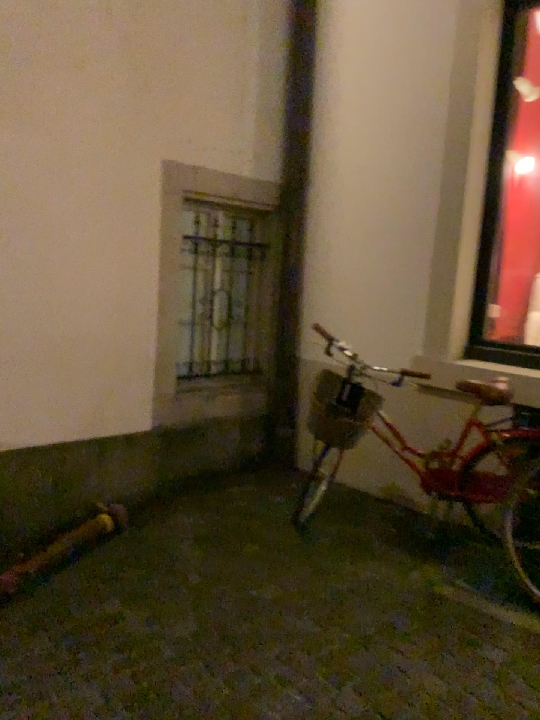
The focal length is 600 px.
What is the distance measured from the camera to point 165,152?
3.43 meters

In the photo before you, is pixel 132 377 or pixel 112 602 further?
pixel 132 377

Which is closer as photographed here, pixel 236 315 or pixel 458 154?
pixel 458 154

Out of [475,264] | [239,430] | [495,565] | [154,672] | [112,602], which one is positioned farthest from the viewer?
[239,430]

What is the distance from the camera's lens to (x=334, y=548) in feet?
9.82

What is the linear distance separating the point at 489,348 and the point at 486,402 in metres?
0.39

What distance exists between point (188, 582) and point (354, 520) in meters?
1.02

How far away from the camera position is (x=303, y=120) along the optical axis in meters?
3.98

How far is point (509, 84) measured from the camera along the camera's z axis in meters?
3.28

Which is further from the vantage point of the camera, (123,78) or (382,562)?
(123,78)

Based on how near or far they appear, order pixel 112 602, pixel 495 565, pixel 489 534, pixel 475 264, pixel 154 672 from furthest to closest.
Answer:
pixel 475 264, pixel 489 534, pixel 495 565, pixel 112 602, pixel 154 672

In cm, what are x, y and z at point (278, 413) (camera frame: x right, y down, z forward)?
(7, 43, 419)

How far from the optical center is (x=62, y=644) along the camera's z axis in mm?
2289

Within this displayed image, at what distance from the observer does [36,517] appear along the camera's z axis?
3.18 m

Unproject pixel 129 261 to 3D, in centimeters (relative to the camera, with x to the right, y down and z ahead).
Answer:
(-78, -51, 338)

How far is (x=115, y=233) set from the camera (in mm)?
3295

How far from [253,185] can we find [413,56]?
1.20 metres

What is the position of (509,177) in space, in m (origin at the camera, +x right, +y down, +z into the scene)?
(1.38, -1.01, 3.47)

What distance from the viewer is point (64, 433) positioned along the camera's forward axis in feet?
10.7

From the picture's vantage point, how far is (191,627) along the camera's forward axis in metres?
2.37

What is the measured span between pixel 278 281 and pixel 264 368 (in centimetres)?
61

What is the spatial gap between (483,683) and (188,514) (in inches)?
74.4

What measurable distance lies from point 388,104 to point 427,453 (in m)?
2.00
